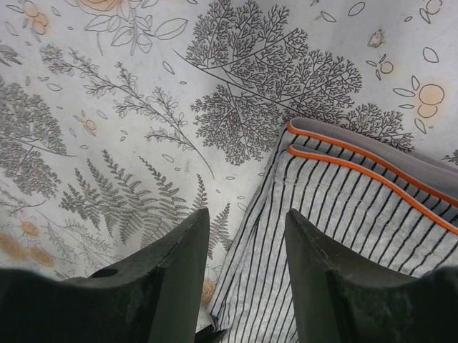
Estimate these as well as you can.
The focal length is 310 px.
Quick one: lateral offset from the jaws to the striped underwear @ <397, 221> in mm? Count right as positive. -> 81
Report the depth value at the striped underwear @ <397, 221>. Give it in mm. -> 164
